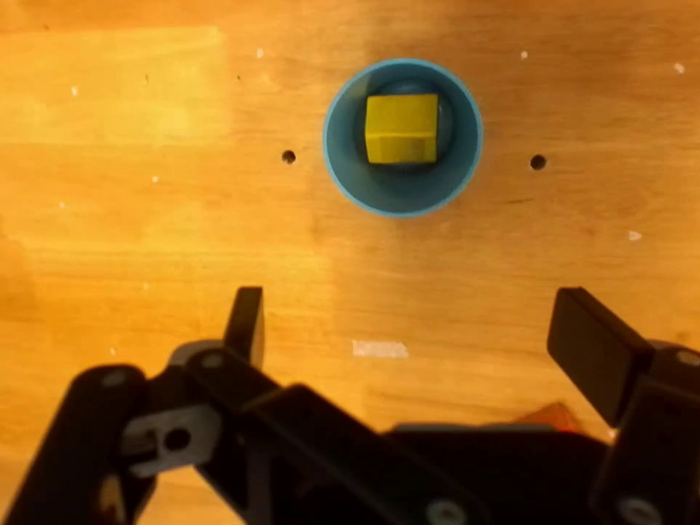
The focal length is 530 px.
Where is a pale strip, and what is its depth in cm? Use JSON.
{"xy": [380, 349], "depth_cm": 41.5}
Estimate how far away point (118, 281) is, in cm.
45.2
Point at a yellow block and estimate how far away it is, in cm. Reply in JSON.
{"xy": [402, 114], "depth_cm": 32.1}
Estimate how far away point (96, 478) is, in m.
0.081
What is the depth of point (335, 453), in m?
0.082
